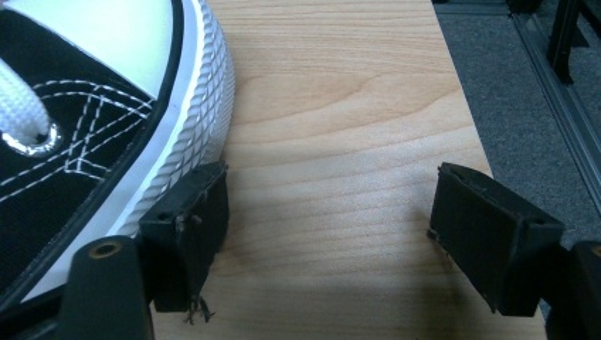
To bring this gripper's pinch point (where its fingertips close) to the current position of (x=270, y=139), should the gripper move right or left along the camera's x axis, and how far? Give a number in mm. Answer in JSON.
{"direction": "left", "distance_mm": 21}

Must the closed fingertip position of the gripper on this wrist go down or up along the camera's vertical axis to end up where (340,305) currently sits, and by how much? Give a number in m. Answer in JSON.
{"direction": "down", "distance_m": 0.034}

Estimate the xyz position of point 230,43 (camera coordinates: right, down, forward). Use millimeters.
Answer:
(-34, -62, 150)

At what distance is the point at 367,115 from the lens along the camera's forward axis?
129 mm

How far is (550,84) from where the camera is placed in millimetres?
885

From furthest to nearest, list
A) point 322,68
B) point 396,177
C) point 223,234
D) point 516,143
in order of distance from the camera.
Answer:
point 516,143 → point 322,68 → point 396,177 → point 223,234

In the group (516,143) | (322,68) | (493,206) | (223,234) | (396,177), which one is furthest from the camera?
(516,143)

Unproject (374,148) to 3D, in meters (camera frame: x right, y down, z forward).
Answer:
(0.030, -0.009, 0.122)

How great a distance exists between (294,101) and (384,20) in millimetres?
71

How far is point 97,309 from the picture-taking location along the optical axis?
0.04m

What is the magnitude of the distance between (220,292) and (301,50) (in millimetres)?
112

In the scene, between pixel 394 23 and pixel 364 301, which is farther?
pixel 394 23

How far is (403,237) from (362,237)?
1.4 centimetres

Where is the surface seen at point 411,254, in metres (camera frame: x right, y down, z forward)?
(0.038, 0.028, 0.103)

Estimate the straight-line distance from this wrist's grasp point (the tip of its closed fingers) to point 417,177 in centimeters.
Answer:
3.6

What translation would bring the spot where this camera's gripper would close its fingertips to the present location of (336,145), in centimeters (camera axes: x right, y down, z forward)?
(0.6, -1.8, 1.0)

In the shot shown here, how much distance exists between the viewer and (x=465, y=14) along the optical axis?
3.387 feet

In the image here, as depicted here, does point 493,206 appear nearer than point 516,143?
Yes

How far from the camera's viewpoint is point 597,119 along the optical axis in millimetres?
830

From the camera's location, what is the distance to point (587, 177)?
74.8cm

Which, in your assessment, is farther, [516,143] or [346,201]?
[516,143]

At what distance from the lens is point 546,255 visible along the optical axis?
0.207 feet

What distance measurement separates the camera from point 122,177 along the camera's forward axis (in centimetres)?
8.4

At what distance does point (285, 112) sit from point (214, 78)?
34 mm

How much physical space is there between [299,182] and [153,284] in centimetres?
6.3

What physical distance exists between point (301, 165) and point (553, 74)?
1122mm

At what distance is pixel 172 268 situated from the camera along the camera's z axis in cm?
6.2
